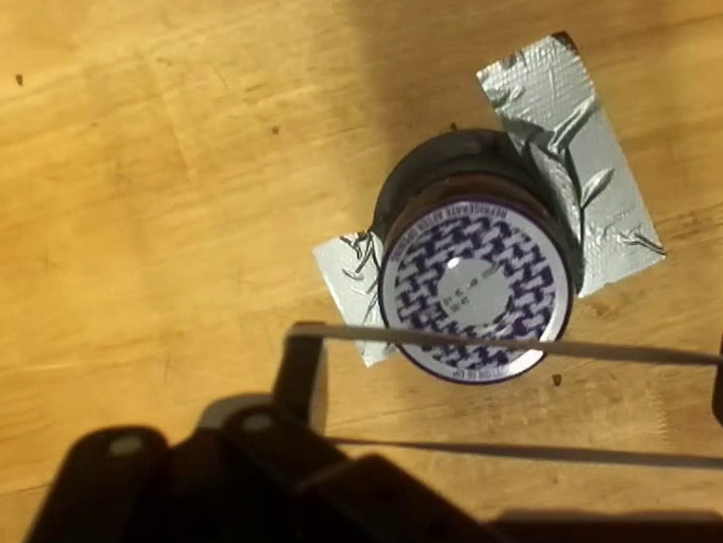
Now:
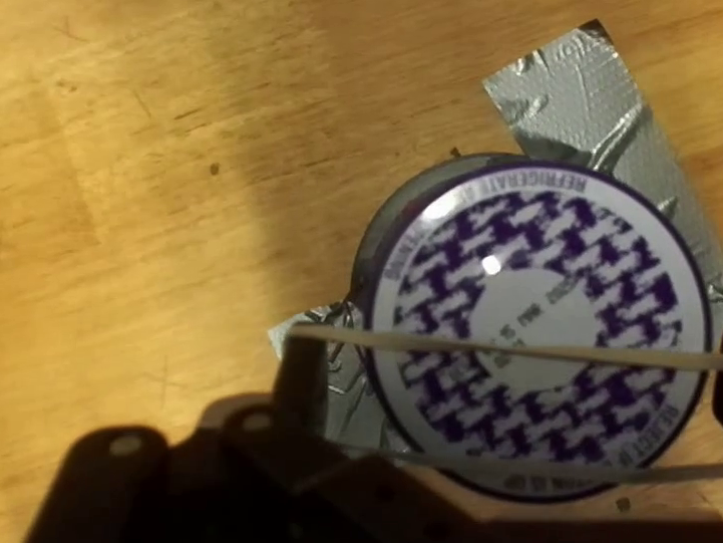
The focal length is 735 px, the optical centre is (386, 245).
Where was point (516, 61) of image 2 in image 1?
[503, 59]
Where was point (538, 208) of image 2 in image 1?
[479, 225]
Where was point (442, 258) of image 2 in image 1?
[423, 250]
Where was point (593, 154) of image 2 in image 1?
[554, 132]
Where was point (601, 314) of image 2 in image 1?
[511, 285]
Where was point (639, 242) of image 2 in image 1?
[534, 247]
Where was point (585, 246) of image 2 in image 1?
[504, 247]
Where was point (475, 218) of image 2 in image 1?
[443, 229]
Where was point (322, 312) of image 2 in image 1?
[352, 237]
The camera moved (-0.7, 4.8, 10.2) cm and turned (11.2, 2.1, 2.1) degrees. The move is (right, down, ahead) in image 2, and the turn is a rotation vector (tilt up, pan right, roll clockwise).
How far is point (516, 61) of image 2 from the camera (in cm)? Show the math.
Match in image 1: (503, 59)
Lens distortion: small
Without the rotation = (503, 59) rotated by (-11.2, -2.1, -2.1) degrees = (468, 203)
Parallax in y = 203 - 61 = 142 px
Pixels from centre = 203 - 245 = -42 px
Depth = (focal length * move down - pixels from centre * move ahead) / parallax = (735 * 4.8 - (-42) * 10.2) / 142 = (3528 - (-428.4)) / 142 = 3956.4 / 142 = 27.9 cm
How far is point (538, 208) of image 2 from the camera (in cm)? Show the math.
Match in image 1: (479, 225)
Lens distortion: small
Without the rotation = (479, 225) rotated by (-11.2, -2.1, -2.1) degrees = (455, 367)
Parallax in y = 367 - 208 = 159 px
Pixels from centre = 367 - 245 = 122 px
Depth = (focal length * move down - pixels from centre * move ahead) / parallax = (735 * 4.8 - 122 * 10.2) / 159 = (3528 - 1244.4) / 159 = 2283.6 / 159 = 14.4 cm
